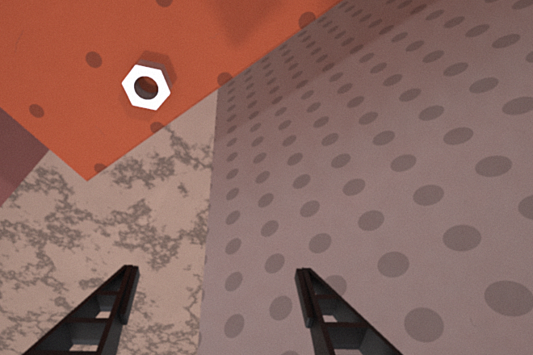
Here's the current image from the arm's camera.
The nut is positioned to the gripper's left.
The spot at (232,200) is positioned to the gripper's right.
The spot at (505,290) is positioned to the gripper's right.
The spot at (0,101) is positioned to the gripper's left.
